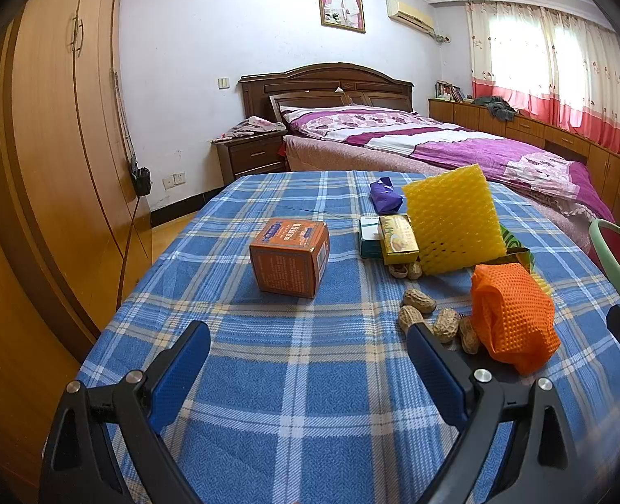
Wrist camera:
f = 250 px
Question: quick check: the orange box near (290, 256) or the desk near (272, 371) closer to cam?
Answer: The desk

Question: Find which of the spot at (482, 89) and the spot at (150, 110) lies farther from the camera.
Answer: The spot at (482, 89)

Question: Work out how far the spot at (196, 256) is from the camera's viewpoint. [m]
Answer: Approximately 0.250 meters

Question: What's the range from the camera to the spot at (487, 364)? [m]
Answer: Approximately 0.119 meters

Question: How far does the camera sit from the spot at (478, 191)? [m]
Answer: Approximately 0.162 meters

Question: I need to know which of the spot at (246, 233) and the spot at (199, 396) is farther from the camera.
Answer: The spot at (246, 233)

